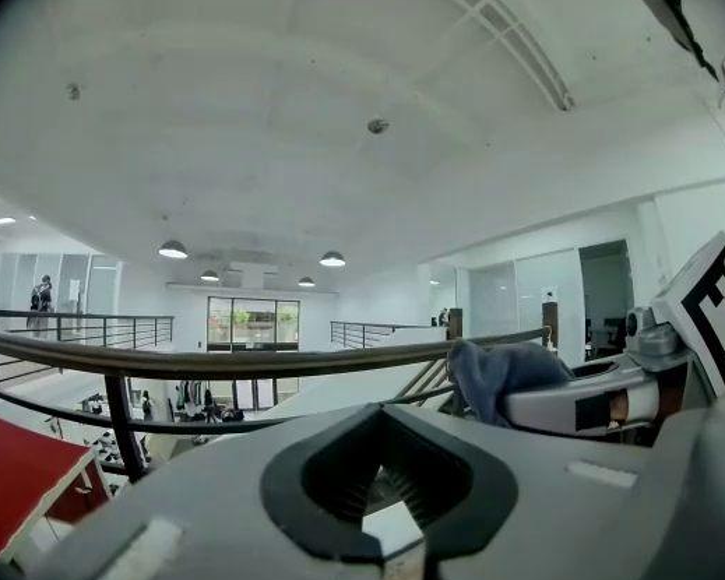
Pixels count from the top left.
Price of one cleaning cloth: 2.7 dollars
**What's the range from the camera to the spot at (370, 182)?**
3.59m

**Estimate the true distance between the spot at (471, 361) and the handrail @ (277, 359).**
0.58m

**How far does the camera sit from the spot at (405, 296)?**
4.35m

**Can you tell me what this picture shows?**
It's a wide-angle view from a gripper on the upper level of a bright white building, with a cloth by a dark railing, hanging dome lamps, and a lower floor with clothes on a rack and large windows beyond.

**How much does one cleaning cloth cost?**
One cleaning cloth costs 2.7 dollars.

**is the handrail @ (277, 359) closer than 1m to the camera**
yep

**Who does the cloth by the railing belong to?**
I can't tell from the photo who owns it.

